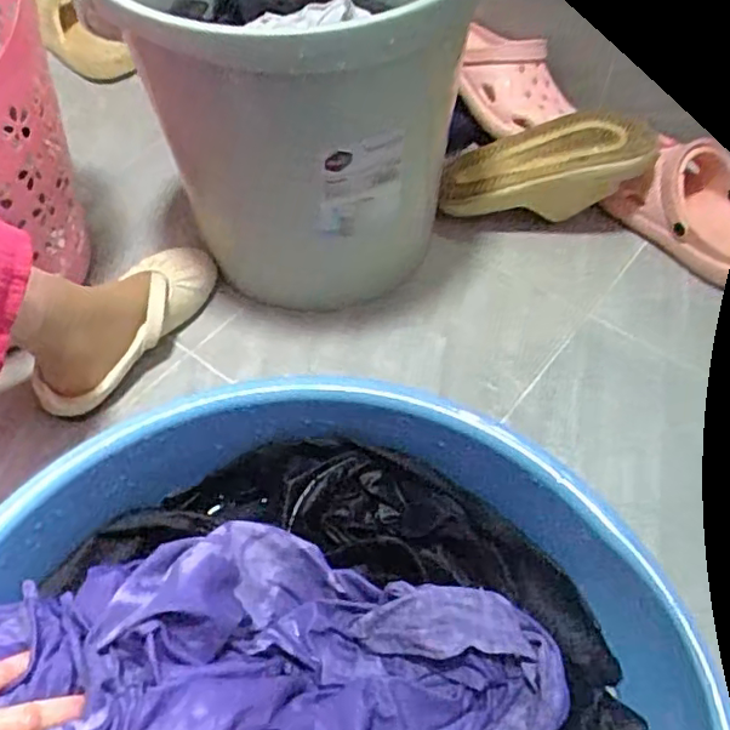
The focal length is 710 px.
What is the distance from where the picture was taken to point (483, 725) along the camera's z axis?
1.498ft

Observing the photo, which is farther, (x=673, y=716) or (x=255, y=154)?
(x=255, y=154)

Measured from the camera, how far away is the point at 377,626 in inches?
18.35

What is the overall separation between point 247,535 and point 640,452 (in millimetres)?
400

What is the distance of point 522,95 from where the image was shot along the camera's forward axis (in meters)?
0.942

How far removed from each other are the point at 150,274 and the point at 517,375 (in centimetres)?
40.6

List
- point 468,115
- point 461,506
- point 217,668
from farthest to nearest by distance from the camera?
point 468,115, point 461,506, point 217,668

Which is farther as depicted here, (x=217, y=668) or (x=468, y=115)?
(x=468, y=115)

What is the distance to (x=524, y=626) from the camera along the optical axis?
47.0cm

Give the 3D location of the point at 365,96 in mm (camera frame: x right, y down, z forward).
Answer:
(0, -217, 570)

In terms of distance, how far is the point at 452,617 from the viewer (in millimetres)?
459

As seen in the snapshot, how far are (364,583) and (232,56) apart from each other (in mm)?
387

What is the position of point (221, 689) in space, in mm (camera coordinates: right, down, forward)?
(-82, 186, 405)

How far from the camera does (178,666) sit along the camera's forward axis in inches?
15.96

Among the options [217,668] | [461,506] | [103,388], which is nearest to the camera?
[217,668]

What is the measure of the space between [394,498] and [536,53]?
2.274ft

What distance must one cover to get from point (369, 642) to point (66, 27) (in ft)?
3.700

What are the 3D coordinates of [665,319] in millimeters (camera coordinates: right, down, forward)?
(332, -50, 781)

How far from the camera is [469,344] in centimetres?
78.5

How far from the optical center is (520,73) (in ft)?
3.065

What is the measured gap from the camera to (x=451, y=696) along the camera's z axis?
461 mm

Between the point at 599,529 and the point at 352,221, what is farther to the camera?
the point at 352,221

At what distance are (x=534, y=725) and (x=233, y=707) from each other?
7.61 inches
